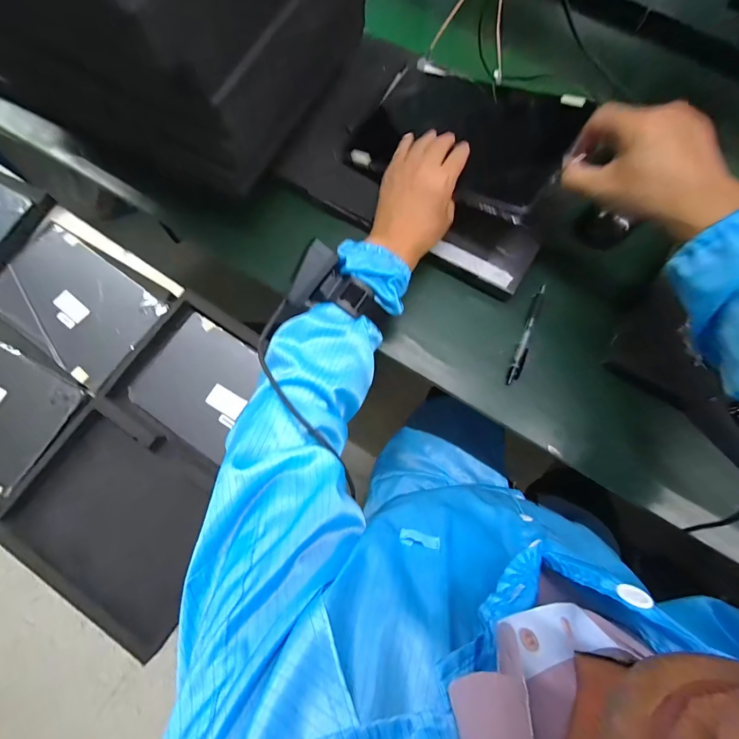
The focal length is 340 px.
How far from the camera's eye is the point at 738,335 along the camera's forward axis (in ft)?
0.927

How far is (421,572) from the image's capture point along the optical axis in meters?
0.223

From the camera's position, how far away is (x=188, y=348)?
1.758 feet

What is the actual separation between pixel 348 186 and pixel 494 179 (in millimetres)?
273

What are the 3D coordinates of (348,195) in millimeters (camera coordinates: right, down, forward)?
(-28, -230, 445)

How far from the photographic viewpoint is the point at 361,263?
0.345 m

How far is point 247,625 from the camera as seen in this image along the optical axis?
0.597 ft

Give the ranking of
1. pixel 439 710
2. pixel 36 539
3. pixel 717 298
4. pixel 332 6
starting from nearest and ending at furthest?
pixel 439 710 < pixel 717 298 < pixel 332 6 < pixel 36 539

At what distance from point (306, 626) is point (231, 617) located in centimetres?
4.4

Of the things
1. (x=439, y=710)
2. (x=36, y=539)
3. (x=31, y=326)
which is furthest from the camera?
(x=31, y=326)

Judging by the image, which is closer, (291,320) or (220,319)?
(291,320)

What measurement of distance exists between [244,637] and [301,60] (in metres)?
0.503

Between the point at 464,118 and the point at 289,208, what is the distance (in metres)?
0.329

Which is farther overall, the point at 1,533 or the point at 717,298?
the point at 1,533

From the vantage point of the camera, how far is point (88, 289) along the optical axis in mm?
537

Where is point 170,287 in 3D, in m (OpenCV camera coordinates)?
(-0.329, -0.136, 0.557)

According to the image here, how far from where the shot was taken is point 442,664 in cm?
16.6

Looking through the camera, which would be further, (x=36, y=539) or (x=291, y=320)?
(x=36, y=539)

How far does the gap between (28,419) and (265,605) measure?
1.759ft

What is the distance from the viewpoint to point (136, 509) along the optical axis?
1.625ft

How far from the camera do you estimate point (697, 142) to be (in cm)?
26.7

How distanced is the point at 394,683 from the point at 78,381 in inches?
22.95

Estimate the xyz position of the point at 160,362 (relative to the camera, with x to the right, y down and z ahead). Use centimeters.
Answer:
(-33.0, -1.1, 53.1)
